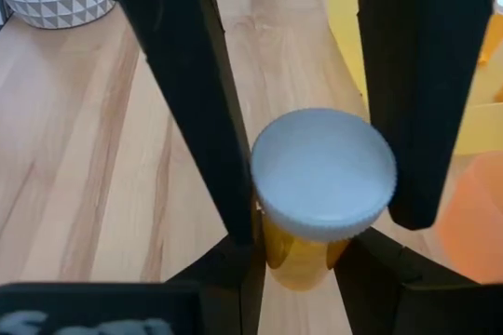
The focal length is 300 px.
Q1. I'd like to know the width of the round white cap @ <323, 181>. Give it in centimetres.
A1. Approx. 2.6 cm.

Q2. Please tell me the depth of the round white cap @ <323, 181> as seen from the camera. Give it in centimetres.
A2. Approx. 5.4 cm.

